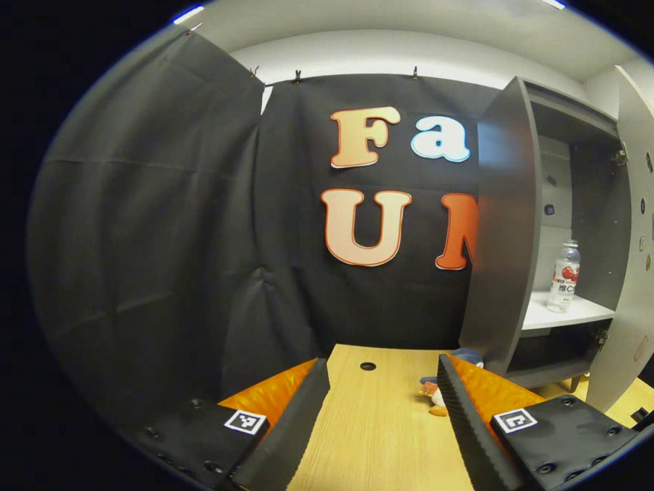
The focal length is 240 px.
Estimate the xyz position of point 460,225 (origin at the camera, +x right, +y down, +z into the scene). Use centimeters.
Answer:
(47.3, -8.7, 75.9)

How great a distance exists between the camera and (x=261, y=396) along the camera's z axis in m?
0.096

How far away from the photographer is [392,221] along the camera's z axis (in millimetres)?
837

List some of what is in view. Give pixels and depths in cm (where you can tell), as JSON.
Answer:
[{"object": "white shelf", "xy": [571, 316], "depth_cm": 30.1}, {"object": "cabinet", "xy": [503, 226], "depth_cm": 44.8}, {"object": "small toy", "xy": [432, 390]}, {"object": "wooden table", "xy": [375, 444]}, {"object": "bottle", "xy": [564, 276], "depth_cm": 34.0}]

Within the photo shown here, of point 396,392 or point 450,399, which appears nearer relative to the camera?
point 450,399

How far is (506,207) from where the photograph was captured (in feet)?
1.412

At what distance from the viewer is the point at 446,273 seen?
0.799 m

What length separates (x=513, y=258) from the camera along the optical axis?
0.389m

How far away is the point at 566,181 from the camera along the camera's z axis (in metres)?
0.482

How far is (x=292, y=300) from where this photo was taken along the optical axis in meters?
0.953

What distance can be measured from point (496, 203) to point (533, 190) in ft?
0.614

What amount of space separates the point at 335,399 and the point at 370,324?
40.7cm

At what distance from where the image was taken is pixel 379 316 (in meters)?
0.879

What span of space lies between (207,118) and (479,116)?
105.7 centimetres

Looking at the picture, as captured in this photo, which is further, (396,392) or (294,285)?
(294,285)

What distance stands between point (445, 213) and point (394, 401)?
0.740 metres

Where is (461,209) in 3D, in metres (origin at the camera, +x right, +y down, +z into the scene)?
(0.474, -0.153, 0.754)

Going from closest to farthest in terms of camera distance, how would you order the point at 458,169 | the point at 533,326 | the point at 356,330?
the point at 533,326 < the point at 458,169 < the point at 356,330
